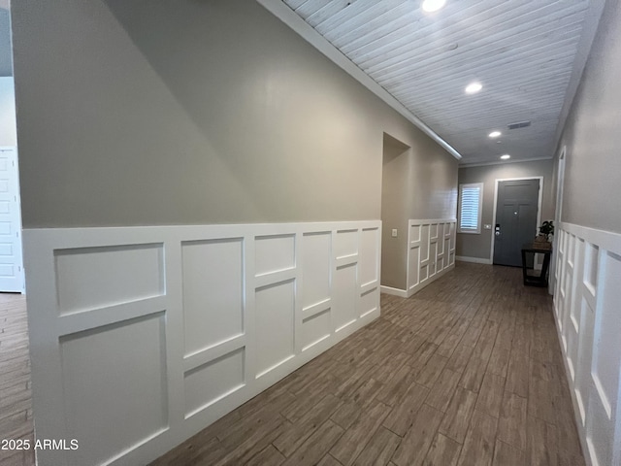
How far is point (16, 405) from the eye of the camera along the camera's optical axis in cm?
164

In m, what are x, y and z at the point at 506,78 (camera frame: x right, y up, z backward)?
(2.09, 1.65, -2.61)

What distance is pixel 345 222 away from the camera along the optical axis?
2.49 m

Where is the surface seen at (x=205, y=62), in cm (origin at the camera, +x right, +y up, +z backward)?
(-59, 96, -138)

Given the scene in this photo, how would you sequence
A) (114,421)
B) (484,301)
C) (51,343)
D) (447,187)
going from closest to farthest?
1. (51,343)
2. (114,421)
3. (484,301)
4. (447,187)

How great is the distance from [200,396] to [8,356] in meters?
2.09

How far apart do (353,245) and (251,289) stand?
132cm

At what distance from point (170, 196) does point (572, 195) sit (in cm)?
367

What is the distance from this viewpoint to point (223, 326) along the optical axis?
1.55 m

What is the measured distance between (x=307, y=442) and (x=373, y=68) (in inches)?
125

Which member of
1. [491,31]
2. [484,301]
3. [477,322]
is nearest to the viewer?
[491,31]

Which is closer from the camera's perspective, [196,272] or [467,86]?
[196,272]

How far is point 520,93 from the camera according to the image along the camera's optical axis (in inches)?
115

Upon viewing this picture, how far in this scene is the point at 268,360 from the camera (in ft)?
6.05

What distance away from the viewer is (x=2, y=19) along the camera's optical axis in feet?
7.72

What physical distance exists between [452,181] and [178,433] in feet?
20.2

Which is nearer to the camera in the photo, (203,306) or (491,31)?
(203,306)

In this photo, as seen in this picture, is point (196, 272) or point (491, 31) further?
point (491, 31)

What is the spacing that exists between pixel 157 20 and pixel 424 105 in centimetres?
323

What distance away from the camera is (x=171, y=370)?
4.36 ft

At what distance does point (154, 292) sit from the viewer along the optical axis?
4.12 feet

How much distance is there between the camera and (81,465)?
3.55 ft

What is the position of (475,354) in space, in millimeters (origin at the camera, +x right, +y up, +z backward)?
(1574, -1159, -2332)
